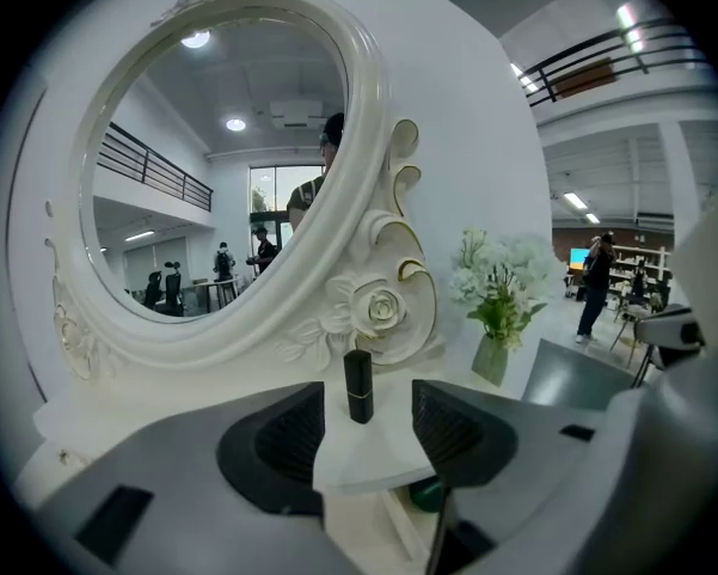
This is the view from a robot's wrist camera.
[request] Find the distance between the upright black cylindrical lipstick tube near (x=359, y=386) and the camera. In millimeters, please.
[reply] 147 millimeters
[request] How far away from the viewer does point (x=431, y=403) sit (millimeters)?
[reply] 68 millimeters
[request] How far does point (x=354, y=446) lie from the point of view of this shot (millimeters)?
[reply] 128 millimeters
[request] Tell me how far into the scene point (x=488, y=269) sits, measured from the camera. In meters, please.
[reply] 0.161 meters
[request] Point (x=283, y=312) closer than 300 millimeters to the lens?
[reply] yes
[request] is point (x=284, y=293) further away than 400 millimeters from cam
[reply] no
